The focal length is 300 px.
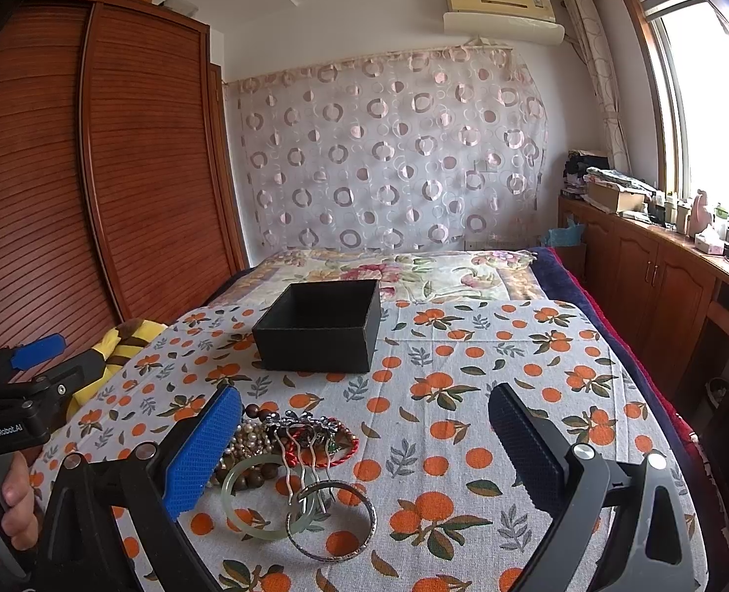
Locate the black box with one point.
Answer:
[321,325]

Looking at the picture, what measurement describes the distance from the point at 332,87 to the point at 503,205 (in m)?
1.502

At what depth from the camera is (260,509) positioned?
17.6cm

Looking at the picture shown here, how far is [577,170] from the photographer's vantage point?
5.185 ft

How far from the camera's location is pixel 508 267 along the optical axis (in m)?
1.239

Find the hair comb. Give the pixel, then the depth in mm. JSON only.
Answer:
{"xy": [305, 421], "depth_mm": 241}

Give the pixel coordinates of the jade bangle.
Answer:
(261, 498)

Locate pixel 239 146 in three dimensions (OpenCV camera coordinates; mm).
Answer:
(-1009, -1212, 2091)

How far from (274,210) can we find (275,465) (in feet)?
7.621

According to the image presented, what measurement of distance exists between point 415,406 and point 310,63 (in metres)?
2.426

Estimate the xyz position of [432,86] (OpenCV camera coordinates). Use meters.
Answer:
(0.465, -1.458, 1.704)

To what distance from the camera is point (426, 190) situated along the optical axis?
2.048 metres

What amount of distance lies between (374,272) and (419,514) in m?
1.199

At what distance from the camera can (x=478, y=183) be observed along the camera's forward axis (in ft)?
6.387

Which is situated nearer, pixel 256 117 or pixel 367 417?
pixel 367 417

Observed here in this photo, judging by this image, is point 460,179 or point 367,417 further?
point 460,179

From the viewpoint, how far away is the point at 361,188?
2.114m

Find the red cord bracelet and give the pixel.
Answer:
[350, 445]

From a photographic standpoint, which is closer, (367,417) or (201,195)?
(367,417)

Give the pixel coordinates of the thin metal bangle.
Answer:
[333, 520]

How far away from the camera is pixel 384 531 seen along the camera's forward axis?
158 millimetres

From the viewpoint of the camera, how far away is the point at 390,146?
1.954 meters
